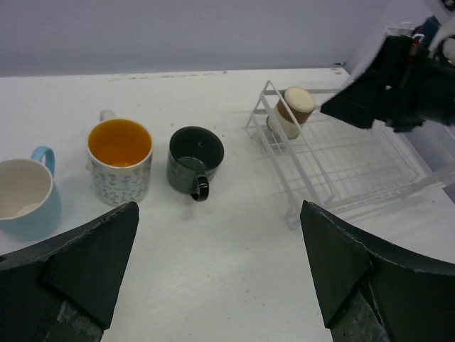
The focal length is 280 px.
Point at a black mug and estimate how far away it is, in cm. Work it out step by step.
Pixel: (196, 149)
Edges: (179, 192), (204, 129)
Size in pixels = sqrt((204 - 179)^2 + (192 - 129)^2) = 68 px
Physical size ≈ 11.7 cm
Depth = focal length * physical size / size in pixels = 280 * 11.7 / 68 = 48.2 cm
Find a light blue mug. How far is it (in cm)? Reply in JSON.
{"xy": [30, 182], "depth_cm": 35.4}
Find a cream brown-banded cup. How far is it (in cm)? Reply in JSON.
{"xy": [299, 100], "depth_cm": 52.7}
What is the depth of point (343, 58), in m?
0.935
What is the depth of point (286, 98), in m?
0.526
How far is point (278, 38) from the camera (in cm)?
75.0
